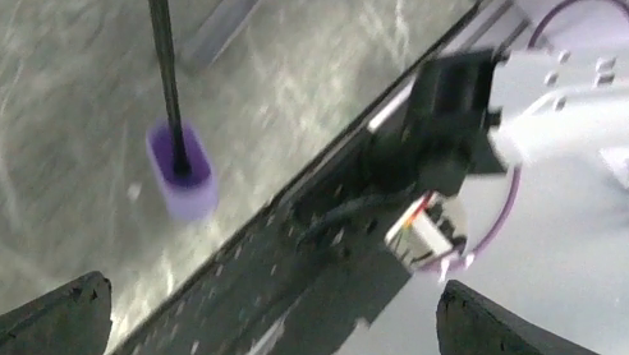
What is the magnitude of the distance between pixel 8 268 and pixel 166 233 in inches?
4.21

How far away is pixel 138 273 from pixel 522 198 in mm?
389

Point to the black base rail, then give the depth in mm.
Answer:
(288,245), 440 mm

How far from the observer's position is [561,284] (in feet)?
1.860

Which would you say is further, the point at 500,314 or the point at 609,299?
the point at 609,299

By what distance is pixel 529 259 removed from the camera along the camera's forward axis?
0.554 meters

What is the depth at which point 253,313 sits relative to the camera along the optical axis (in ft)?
1.347

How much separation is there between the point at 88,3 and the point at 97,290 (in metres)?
0.355

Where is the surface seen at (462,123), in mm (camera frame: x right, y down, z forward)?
(95, -35, 364)

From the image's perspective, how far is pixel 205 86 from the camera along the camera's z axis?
1.474 feet

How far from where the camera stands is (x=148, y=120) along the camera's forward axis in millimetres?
421

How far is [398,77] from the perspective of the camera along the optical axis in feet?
1.791

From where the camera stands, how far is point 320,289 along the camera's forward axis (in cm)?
43.9

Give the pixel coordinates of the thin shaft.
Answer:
(156, 28)

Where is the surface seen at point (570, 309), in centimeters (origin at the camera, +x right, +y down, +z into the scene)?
(26.3, 13.6, 56.4)

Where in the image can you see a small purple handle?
[183,173]

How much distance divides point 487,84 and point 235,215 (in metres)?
0.206

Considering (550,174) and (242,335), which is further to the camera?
(550,174)

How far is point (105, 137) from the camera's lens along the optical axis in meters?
0.401
